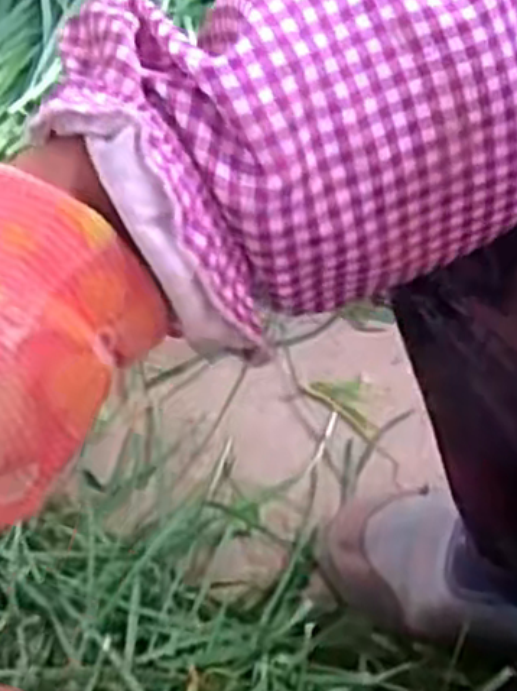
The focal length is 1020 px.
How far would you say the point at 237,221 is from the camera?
0.239 metres

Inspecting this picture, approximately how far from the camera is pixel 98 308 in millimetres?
232

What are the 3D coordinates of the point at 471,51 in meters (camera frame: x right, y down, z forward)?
(0.052, -0.072, 0.242)

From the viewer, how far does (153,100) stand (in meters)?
0.238

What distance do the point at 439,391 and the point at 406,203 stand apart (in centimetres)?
25.3

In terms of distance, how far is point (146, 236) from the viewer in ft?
0.731

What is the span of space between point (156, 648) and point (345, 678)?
107mm

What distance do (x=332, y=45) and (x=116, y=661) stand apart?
421 mm

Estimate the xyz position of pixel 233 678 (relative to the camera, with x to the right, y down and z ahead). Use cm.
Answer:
(-1.2, 17.9, 58.3)

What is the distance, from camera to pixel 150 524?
67.7cm

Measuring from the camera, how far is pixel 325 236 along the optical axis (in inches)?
9.87

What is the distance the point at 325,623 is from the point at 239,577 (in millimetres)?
60

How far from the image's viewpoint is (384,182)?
0.250 metres

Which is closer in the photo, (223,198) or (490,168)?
(223,198)

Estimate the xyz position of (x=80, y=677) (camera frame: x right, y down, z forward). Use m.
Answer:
(-0.092, 0.173, 0.574)

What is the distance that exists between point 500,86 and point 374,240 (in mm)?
50

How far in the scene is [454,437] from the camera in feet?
1.673

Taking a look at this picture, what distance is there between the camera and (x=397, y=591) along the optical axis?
23.67 inches
